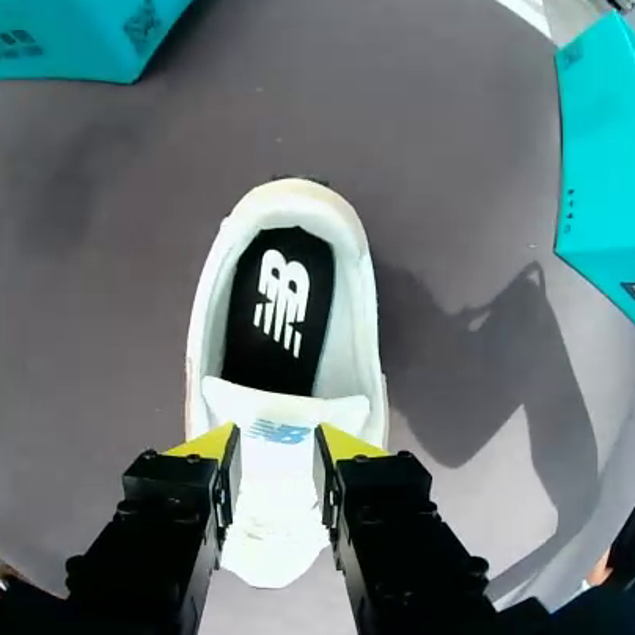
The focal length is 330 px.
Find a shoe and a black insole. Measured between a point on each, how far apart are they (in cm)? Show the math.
Shoe: at (282, 340), depth ≈ 19.0 cm
Black insole: at (282, 286), depth ≈ 18.8 cm
Difference in the image plane ≈ 3.1 cm
Depth difference = 19.0 - 18.8 = 0.2 cm
Distance = √(difference in the image plane² + depth difference²) = √(3.1² + 0.2²) = 3.1 cm
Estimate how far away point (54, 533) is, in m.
0.241
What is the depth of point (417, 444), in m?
0.241
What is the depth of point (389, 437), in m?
0.240
